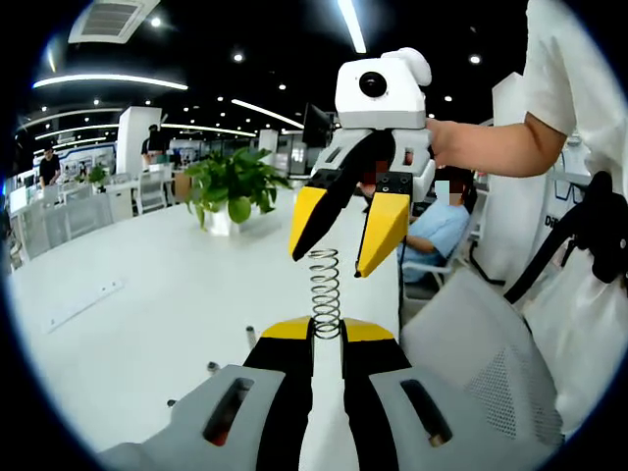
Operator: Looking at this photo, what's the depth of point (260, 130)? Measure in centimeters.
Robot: Approx. 574.8 cm.
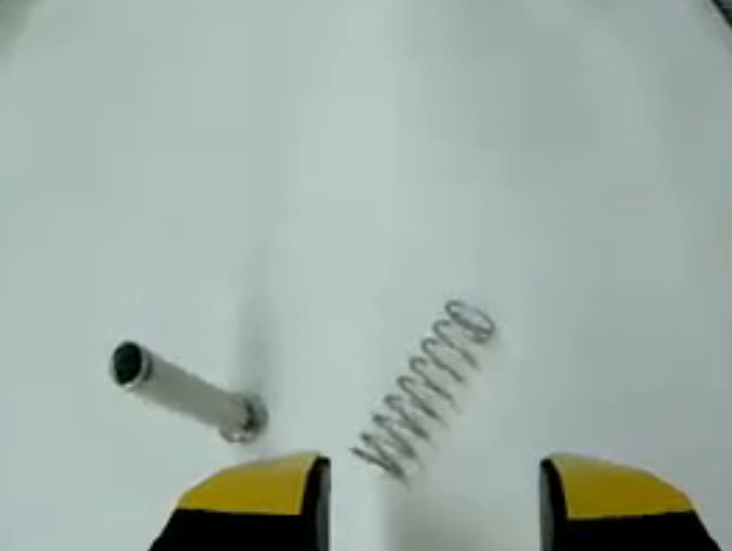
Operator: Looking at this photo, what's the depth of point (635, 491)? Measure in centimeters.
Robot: Approx. 9.0 cm.
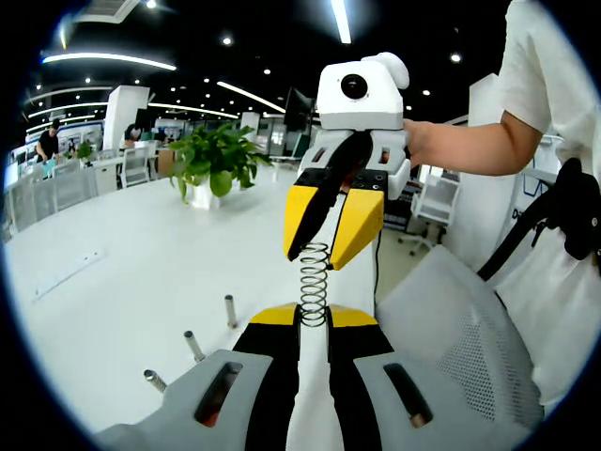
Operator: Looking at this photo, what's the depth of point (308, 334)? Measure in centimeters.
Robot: Approx. 25.7 cm.
